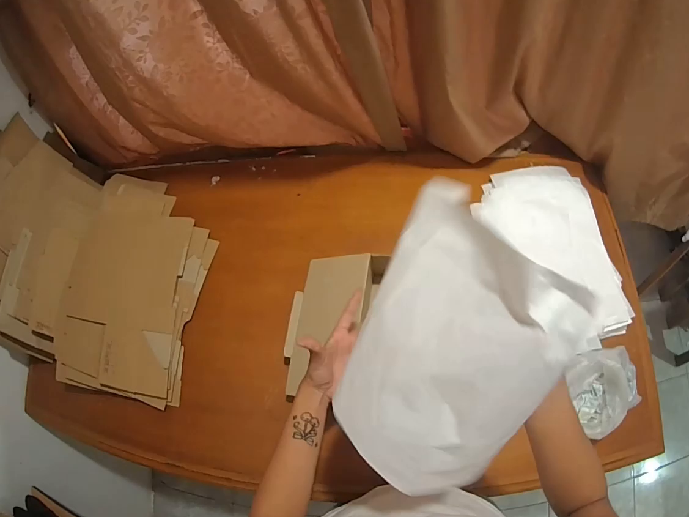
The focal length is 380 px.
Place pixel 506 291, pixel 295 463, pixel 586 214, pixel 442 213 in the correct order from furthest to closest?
pixel 586 214
pixel 295 463
pixel 442 213
pixel 506 291

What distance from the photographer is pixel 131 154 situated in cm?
95.5

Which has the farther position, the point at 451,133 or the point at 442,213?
the point at 451,133

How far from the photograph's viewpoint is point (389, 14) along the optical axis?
59.6cm

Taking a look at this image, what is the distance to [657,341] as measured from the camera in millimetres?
1202

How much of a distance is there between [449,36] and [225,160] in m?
0.66

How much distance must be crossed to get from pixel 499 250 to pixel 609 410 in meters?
0.54

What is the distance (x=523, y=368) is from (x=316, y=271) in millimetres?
558

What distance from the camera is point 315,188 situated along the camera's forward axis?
90.2cm

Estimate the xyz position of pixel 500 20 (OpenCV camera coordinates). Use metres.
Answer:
(0.268, -0.432, 0.543)

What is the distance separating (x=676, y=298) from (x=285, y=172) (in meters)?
1.73

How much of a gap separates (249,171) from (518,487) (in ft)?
3.10

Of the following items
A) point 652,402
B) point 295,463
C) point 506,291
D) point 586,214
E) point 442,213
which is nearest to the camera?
point 506,291

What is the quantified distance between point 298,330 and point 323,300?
0.08 meters

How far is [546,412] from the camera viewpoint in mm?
301

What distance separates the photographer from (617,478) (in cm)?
96.6

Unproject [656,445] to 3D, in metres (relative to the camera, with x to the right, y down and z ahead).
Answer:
(0.599, 0.406, 0.497)

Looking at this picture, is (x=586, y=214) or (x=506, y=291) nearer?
(x=506, y=291)

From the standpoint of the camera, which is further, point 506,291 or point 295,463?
point 295,463

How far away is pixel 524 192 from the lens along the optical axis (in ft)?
2.59

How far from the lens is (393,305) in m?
0.32

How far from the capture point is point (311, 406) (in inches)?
18.75

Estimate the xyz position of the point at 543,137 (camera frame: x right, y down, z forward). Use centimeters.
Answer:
(54.4, -33.3, 89.9)
